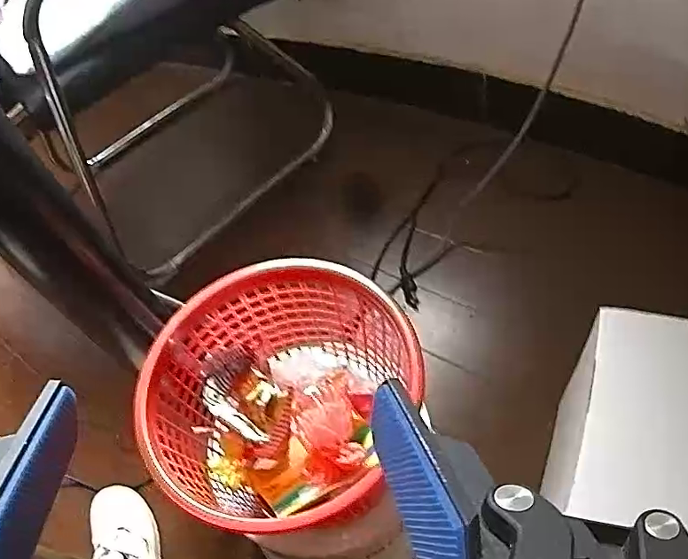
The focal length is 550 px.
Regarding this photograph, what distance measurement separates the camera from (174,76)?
1.409m

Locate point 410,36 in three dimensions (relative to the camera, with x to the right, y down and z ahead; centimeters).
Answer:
(15.3, -48.8, 104.2)

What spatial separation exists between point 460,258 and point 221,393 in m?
0.597

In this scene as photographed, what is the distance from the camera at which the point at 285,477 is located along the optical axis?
0.417 metres

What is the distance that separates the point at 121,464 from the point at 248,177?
63.8 cm

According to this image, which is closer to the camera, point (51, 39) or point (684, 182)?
point (51, 39)

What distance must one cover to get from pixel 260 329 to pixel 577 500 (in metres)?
0.320

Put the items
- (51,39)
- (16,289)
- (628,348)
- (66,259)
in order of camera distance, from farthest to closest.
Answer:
(16,289) > (51,39) > (628,348) > (66,259)

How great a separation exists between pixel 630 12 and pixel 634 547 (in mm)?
929

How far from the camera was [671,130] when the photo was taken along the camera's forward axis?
2.817ft

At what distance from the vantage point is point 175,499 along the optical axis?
1.142 ft

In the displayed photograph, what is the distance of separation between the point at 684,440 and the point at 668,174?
2.284 ft

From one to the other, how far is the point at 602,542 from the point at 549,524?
0.049 feet

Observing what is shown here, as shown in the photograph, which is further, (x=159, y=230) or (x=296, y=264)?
(x=159, y=230)

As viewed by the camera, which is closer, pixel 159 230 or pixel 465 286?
pixel 465 286

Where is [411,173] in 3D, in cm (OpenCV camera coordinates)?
(13.6, -20.4, 105.6)

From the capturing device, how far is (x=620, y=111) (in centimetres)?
89.9

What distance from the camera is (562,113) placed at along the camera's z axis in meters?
0.975

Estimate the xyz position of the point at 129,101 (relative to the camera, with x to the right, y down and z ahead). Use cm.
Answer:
(-59.0, -50.2, 139.5)

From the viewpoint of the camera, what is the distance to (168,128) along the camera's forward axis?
4.211ft

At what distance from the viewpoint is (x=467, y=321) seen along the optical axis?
872 millimetres

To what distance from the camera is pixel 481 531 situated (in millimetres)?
81

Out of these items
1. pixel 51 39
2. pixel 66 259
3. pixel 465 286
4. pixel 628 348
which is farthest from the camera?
pixel 465 286
